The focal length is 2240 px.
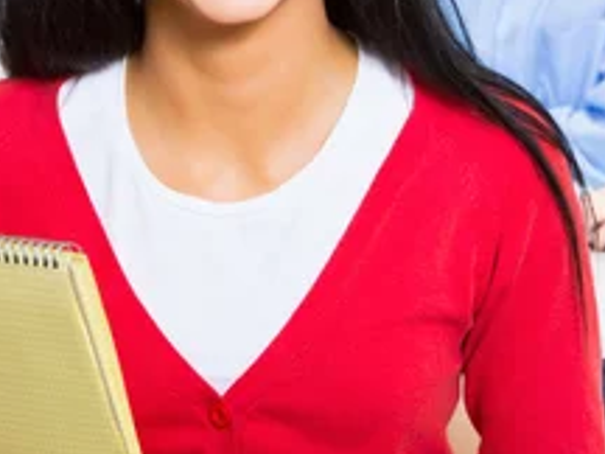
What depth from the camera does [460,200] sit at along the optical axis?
152 centimetres

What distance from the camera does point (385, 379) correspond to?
1.50m

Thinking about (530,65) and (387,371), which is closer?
(387,371)

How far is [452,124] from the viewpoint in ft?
5.09

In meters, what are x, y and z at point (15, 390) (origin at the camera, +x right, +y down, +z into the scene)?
(-0.17, 0.10, 1.33)

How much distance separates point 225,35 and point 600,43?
5.52 feet

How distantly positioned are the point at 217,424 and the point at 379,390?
0.36 ft

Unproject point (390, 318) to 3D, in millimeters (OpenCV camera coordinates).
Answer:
(59, 61, 1507)

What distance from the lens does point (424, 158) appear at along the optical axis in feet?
5.03

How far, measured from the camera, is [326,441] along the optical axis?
1507 millimetres

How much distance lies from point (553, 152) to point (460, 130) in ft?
0.21

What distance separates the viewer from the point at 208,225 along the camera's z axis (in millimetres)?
1531

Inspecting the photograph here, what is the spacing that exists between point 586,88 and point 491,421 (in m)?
1.72

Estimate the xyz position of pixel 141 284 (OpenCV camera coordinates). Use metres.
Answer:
(-0.11, 0.04, 1.52)

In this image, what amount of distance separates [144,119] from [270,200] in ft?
0.38

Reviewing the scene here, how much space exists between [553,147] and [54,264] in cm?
45

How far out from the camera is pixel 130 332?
1.50m

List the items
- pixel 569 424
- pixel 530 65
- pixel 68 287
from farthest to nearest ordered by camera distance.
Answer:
pixel 530 65, pixel 569 424, pixel 68 287

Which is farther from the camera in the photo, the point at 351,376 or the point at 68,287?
the point at 351,376

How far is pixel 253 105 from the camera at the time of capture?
61.4 inches

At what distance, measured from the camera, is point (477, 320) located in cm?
154

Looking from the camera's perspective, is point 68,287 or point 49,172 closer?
point 68,287

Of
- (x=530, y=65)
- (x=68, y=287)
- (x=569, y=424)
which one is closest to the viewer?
(x=68, y=287)
